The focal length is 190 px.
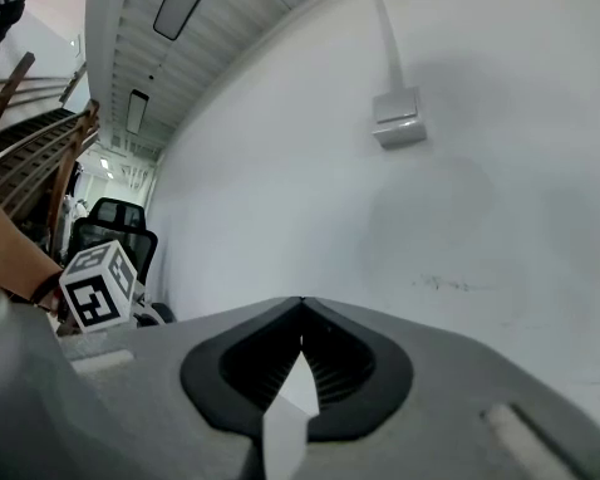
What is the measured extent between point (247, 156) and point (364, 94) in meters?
0.42

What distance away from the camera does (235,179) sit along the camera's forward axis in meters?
0.62

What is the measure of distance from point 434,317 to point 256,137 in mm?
661

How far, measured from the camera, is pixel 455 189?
0.21 meters

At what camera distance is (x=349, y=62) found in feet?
1.13

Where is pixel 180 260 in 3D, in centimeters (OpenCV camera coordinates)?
(-62.2, 12.6, 89.9)

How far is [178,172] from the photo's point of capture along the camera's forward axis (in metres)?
1.30

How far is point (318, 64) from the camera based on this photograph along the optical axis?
41.8 cm

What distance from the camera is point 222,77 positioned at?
1.16 metres

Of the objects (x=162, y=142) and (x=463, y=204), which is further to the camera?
(x=162, y=142)

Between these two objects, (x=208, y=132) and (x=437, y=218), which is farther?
(x=208, y=132)

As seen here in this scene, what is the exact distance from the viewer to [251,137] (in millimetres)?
590

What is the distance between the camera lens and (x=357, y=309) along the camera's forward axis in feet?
0.29

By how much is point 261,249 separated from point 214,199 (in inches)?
15.59

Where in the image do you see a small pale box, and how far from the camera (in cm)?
(396, 120), 23.2 cm

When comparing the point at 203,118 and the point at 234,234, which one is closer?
the point at 234,234

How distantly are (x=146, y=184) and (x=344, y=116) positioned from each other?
4467 millimetres

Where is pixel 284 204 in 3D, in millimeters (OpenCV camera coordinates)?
(-37, -84, 434)
